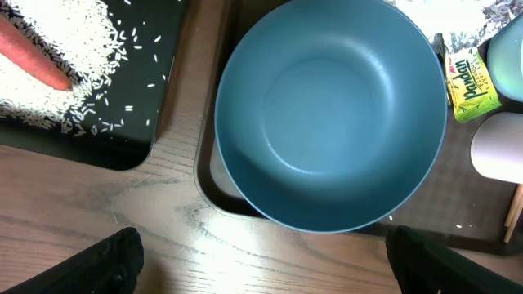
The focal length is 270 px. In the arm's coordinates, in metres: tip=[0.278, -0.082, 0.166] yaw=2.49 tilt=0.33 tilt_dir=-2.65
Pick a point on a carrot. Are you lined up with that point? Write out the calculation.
Carrot: at (19, 49)
Spot straight below the gripper: (239, 160)
Gap right in the image ≈ -0.173 m
Gap up in the image ≈ 0.090 m
Image right, in the arm's axes = (cos(yaw), sin(yaw)) = (cos(2.49), sin(2.49)) = (-0.795, 0.606)
Image up, in the arm's axes = (-sin(yaw), cos(yaw)) = (-0.606, -0.795)
Move = gap right × image right + gap up × image up = -0.173 × (-0.795, 0.606) + 0.090 × (-0.606, -0.795) = (0.083, -0.176) m
Goal = tip + move = (0.278, -0.082) + (0.083, -0.176) = (0.361, -0.258) m
Distance to move = √(0.083² + (-0.176)²) = 0.195 m
Lined up (within 0.02 m)? 0.195 ≥ 0.02, so no
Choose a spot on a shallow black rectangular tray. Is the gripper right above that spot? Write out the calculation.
Shallow black rectangular tray: at (462, 199)
Spot straight below the gripper: (239, 160)
Gap right in the image ≈ 0.259 m
Gap up in the image ≈ -0.056 m
Image right, in the arm's axes = (cos(yaw), sin(yaw)) = (cos(2.49), sin(2.49)) = (-0.795, 0.606)
Image up, in the arm's axes = (-sin(yaw), cos(yaw)) = (-0.606, -0.795)
Move = gap right × image right + gap up × image up = 0.259 × (-0.795, 0.606) + (-0.056) × (-0.606, -0.795) = (-0.172, 0.201) m
Goal = tip + move = (0.278, -0.082) + (-0.172, 0.201) = (0.106, 0.119) m
Distance to move = √((-0.172)² + 0.201²) = 0.265 m
Lined up (within 0.02 m)? 0.265 ≥ 0.02, so no
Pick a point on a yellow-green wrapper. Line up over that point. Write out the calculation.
Yellow-green wrapper: at (472, 93)
Spot straight below the gripper: (239, 160)
Gap right in the image ≈ 0.235 m
Gap up in the image ≈ 0.064 m
Image right, in the arm's axes = (cos(yaw), sin(yaw)) = (cos(2.49), sin(2.49)) = (-0.795, 0.606)
Image up, in the arm's axes = (-sin(yaw), cos(yaw)) = (-0.606, -0.795)
Move = gap right × image right + gap up × image up = 0.235 × (-0.795, 0.606) + 0.064 × (-0.606, -0.795) = (-0.226, 0.092) m
Goal = tip + move = (0.278, -0.082) + (-0.226, 0.092) = (0.052, 0.010) m
Distance to move = √((-0.226)² + 0.092²) = 0.244 m
Lined up to begin with (within 0.02 m)? 0.244 ≥ 0.02, so no
